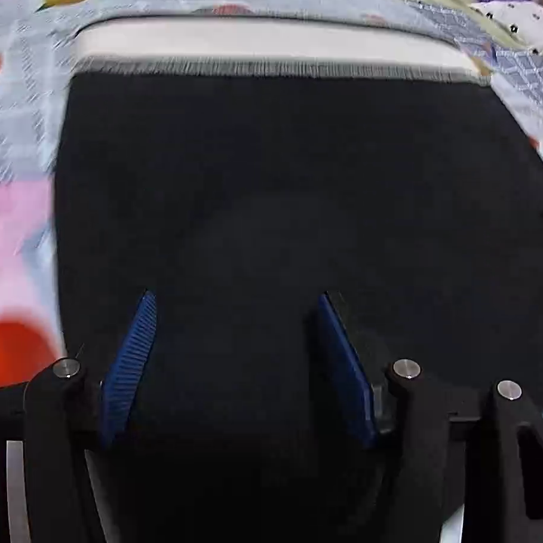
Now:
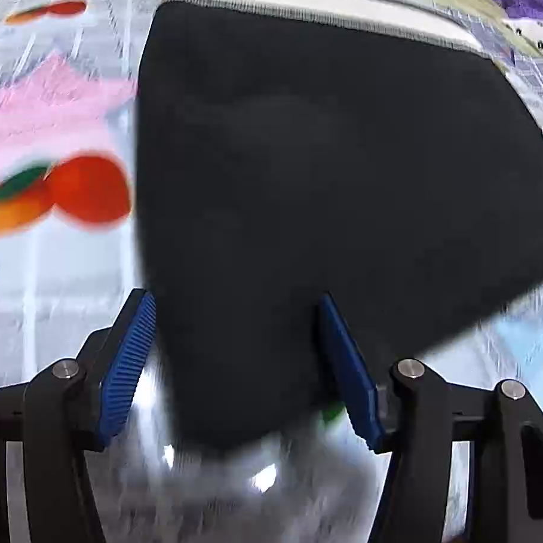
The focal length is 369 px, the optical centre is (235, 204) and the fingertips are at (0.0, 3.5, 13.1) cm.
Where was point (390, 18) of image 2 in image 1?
[377, 54]
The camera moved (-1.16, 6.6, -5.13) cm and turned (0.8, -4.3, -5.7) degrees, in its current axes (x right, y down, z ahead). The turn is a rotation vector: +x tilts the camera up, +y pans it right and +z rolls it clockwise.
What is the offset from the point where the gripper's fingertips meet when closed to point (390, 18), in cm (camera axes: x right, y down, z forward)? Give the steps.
In image 1: (377, 54)
Lens distortion: too large to triangulate
Depth by eye ≈ 25.6 cm
Right of the camera ≈ 12.7 cm
Down from the camera ≈ -15.2 cm
Offset = (right, down, depth) - fingertips = (12.7, -15.2, 25.6) - (0.0, 3.5, 13.1) = (12.7, -18.7, 12.5) cm
If I closed now, would that point be between the fingertips? no
